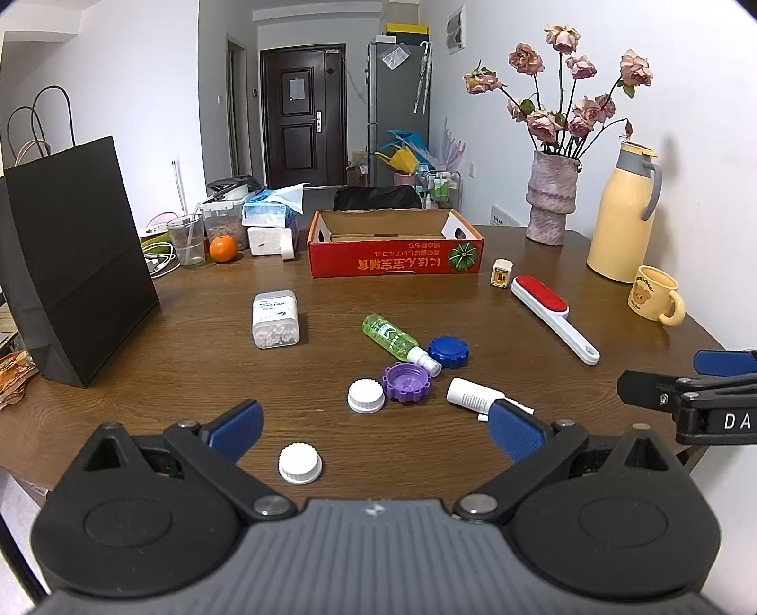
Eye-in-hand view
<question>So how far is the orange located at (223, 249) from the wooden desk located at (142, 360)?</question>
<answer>34.6 centimeters</answer>
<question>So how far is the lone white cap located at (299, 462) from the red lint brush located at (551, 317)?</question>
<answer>42.2 centimeters</answer>
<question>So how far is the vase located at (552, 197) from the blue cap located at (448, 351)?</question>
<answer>59.1 centimeters</answer>
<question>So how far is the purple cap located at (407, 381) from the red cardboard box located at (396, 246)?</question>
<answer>30.7 centimeters</answer>
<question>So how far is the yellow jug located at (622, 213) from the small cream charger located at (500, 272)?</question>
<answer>33.5 centimeters</answer>
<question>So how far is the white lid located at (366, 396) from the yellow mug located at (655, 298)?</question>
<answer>56.6 centimeters</answer>
